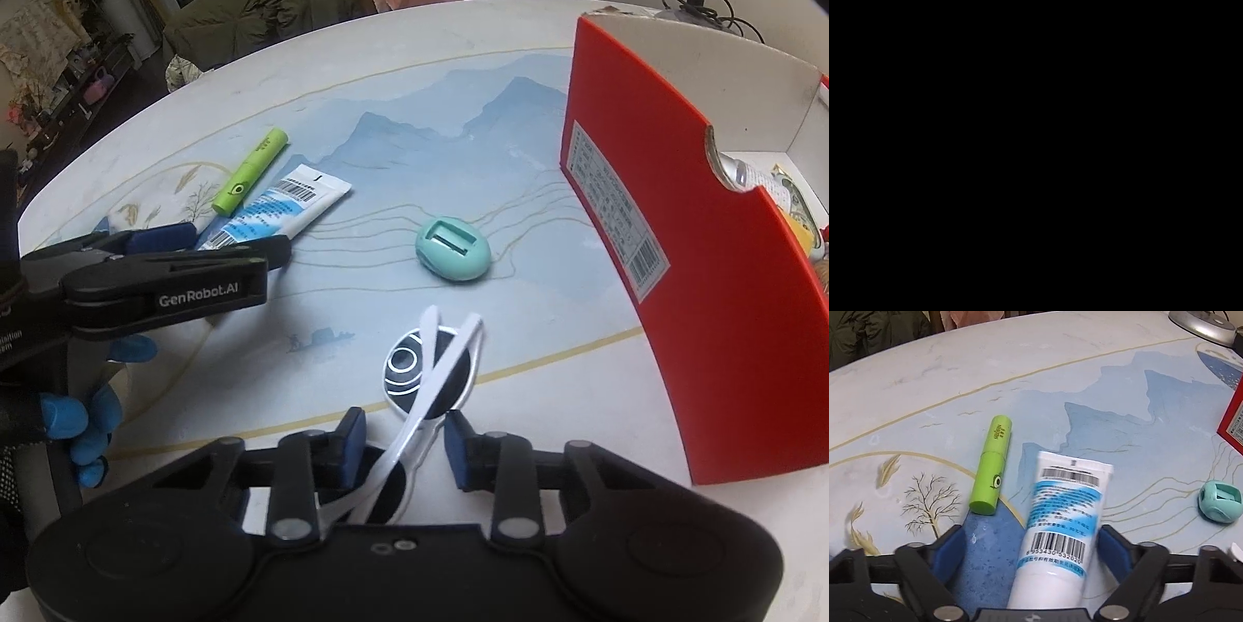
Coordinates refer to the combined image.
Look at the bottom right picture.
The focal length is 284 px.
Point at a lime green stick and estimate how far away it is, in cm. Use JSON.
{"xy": [993, 468], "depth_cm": 18.2}
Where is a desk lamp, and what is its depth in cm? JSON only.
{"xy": [1201, 320], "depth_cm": 43.3}
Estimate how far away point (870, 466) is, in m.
0.20
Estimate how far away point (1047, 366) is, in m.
0.30
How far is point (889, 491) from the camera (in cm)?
18.3
